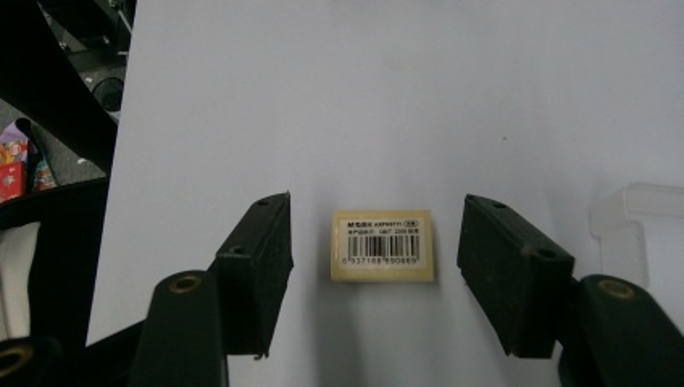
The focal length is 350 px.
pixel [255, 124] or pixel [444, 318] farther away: pixel [255, 124]
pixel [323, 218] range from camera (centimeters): 13.1
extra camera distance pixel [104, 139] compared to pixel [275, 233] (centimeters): 29.9
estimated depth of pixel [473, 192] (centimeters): 12.7
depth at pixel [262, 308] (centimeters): 7.0
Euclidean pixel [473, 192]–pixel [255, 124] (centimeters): 9.1
